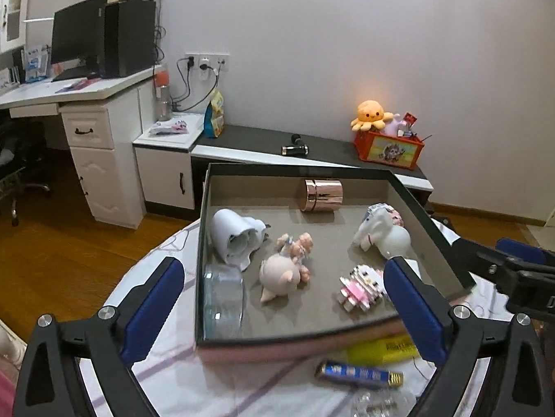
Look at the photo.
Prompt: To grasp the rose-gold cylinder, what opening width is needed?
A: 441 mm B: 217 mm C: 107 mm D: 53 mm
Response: D

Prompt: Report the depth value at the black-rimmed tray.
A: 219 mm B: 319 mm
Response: A

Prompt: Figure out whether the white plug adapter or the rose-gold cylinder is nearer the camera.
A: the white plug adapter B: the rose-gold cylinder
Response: A

